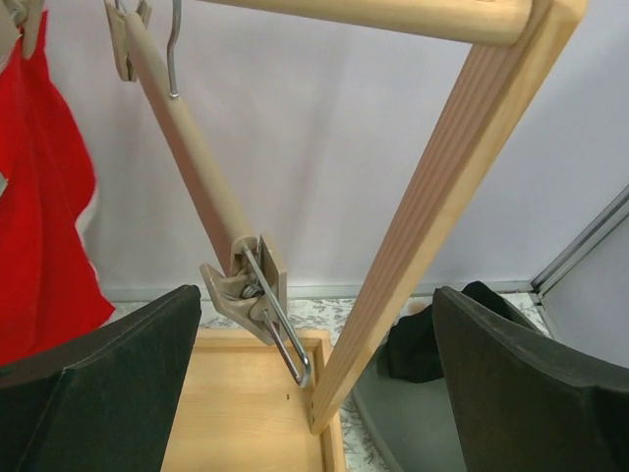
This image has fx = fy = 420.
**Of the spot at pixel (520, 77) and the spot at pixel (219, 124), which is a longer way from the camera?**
the spot at pixel (219, 124)

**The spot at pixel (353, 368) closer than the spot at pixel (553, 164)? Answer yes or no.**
yes

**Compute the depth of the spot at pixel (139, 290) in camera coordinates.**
70.0 cm

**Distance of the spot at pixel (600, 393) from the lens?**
6.0 cm

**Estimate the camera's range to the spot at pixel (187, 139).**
18.1 cm

